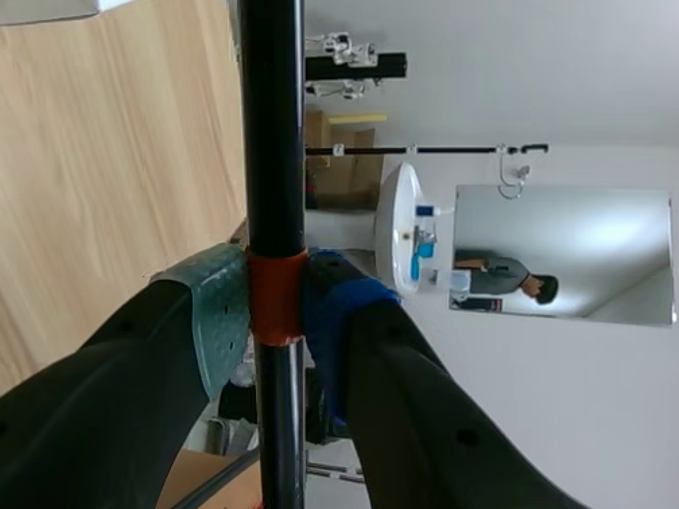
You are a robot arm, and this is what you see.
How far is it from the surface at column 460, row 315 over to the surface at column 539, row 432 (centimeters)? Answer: about 60.4 cm
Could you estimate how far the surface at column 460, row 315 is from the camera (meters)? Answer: about 2.487 m
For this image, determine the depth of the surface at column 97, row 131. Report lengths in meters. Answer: about 0.396 m
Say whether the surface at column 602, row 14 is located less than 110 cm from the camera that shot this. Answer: no
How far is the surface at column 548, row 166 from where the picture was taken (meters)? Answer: about 2.517 m
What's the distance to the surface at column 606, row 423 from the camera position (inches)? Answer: about 88.3 in
